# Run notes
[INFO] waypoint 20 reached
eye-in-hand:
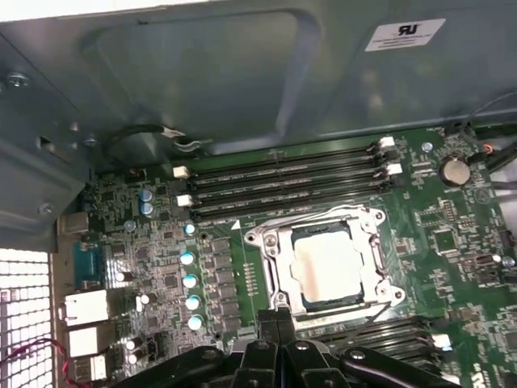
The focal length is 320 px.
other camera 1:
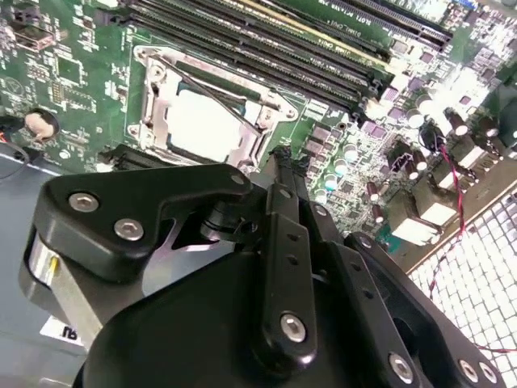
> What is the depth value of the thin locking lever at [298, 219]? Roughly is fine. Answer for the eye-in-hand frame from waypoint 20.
Roughly 9 inches from the viewpoint.
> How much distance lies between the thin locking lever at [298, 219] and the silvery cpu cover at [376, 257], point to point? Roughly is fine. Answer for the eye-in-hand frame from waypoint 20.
~2 inches
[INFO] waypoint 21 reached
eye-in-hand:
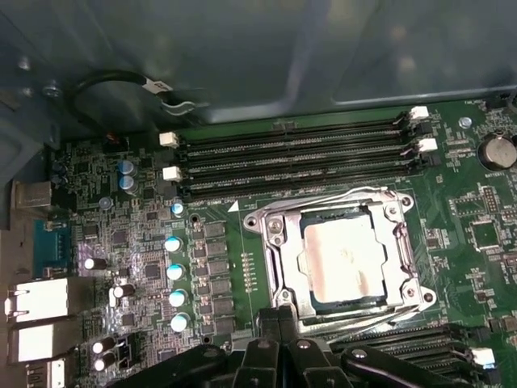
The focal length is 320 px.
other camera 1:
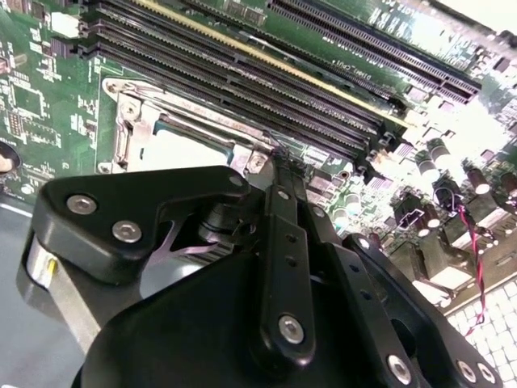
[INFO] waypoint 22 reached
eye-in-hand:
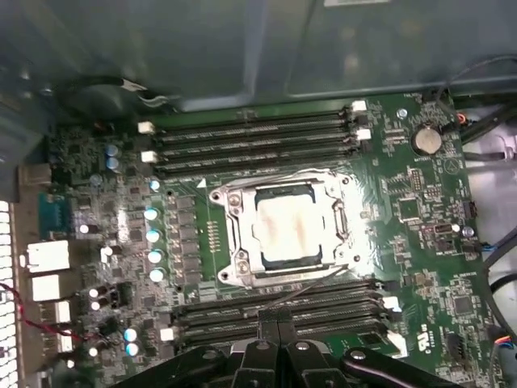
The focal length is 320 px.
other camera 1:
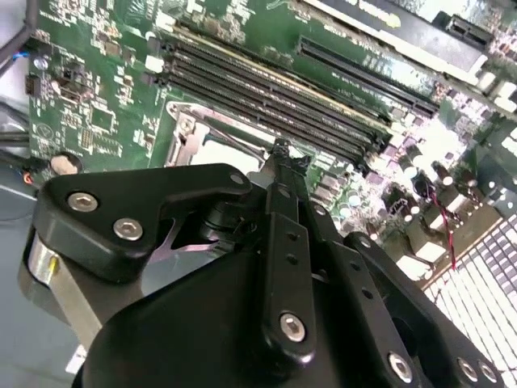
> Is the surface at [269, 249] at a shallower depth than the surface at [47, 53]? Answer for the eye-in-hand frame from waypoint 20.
No
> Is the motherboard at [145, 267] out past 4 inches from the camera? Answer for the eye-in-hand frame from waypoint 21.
Yes
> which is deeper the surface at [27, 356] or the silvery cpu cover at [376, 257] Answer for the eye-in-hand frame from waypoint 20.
The silvery cpu cover at [376, 257] is further away.
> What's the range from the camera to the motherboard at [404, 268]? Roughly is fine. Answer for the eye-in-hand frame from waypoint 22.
Roughly 9 inches.
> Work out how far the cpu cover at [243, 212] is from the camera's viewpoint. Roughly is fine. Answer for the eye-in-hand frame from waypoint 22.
Depth: 9 inches.
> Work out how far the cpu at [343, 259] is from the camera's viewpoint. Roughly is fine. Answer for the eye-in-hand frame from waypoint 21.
Approximately 7 inches.
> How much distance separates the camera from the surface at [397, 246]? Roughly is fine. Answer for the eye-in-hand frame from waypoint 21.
It's roughly 7 inches from the lens.
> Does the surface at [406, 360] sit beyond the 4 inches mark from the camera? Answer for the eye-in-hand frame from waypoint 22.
Yes
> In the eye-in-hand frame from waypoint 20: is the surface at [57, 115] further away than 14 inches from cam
No
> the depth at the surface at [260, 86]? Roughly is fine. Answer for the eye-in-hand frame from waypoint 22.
Somewhere near 8 inches.
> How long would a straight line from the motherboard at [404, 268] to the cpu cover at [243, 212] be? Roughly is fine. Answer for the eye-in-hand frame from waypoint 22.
Straight line: 5 inches.
